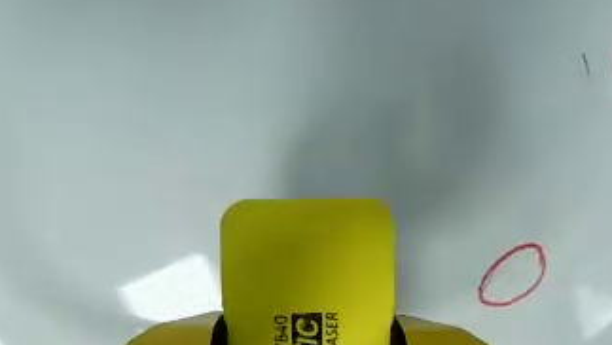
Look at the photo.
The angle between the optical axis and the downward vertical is 3 deg.
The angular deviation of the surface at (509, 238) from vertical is 90 deg.
